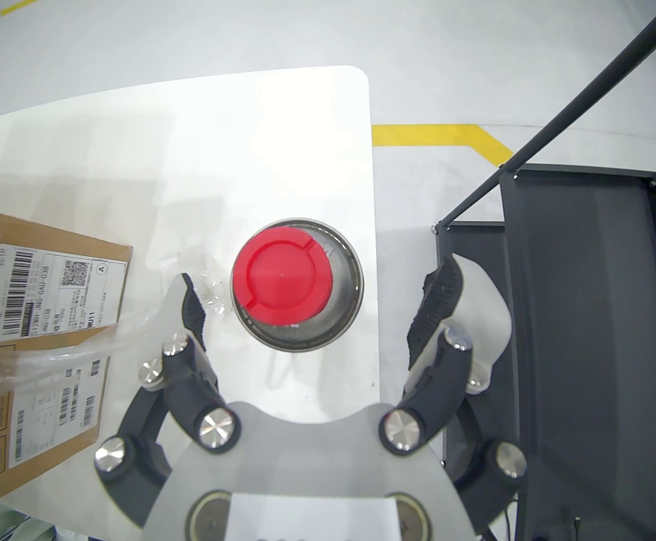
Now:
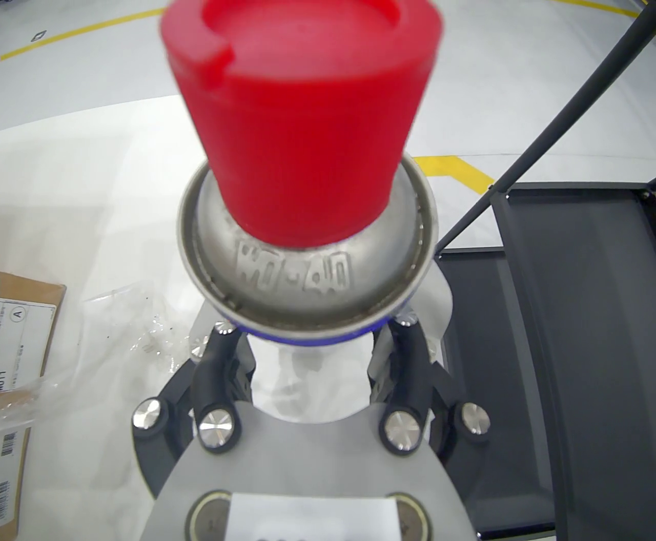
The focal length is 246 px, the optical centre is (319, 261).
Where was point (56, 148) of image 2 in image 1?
[105, 124]
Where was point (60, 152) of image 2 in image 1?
[110, 128]
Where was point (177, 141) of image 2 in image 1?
[216, 122]
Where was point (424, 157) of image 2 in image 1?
[443, 124]
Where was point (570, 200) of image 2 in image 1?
[577, 183]
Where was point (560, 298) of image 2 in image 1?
[550, 275]
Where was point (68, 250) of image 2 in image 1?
[130, 217]
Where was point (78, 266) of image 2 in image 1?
[140, 230]
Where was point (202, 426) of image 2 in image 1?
on the gripper
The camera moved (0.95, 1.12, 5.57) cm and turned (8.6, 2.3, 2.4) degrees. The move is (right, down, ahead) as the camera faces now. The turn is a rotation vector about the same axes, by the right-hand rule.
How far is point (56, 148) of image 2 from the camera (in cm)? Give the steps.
In image 1: (105, 124)
Lens distortion: too large to triangulate
Depth ≈ 28.5 cm
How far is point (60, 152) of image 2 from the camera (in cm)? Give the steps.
In image 1: (110, 128)
Lens distortion: too large to triangulate
Depth ≈ 28.3 cm
